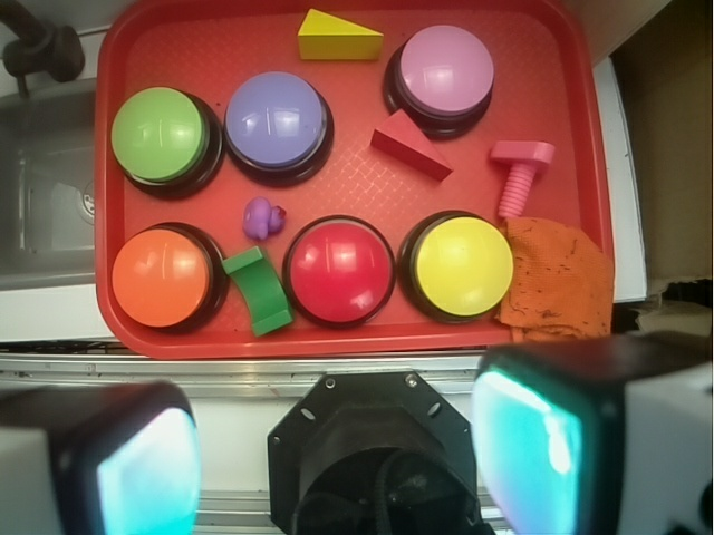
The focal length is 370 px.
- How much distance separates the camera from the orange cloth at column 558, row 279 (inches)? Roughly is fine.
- 11 in
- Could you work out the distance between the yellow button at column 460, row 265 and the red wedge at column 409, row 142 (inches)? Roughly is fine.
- 4 in
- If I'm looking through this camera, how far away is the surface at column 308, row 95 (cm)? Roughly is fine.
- 28 cm
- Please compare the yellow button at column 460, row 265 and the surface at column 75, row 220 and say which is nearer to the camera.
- the yellow button at column 460, row 265
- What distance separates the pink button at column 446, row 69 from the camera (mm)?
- 277 mm
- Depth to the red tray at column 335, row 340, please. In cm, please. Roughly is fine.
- 30 cm
